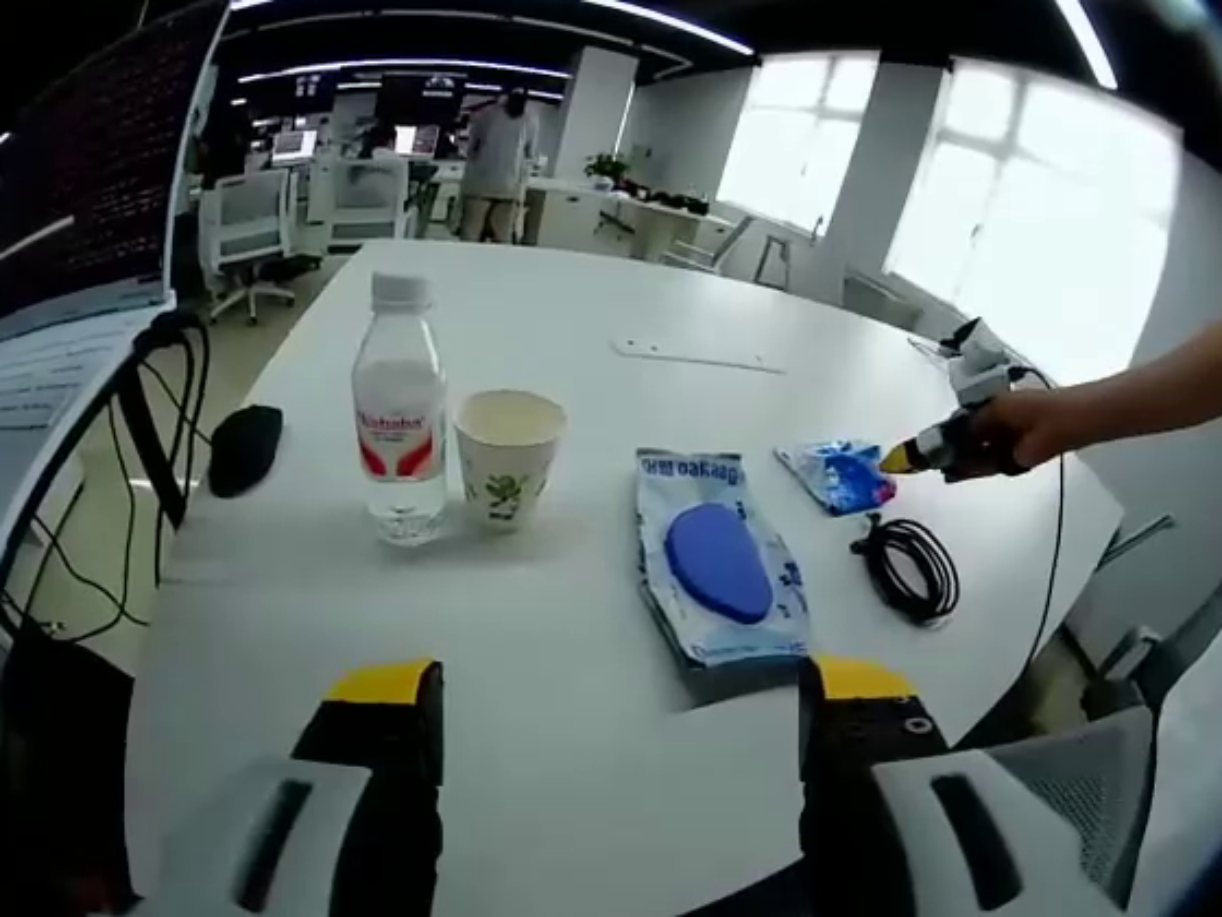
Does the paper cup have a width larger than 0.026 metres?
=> yes
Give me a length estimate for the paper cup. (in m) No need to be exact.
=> 0.09 metres
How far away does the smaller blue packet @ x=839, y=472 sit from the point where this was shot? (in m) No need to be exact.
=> 0.47 metres
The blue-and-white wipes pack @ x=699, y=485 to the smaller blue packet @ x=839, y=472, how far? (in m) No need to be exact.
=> 0.19 metres
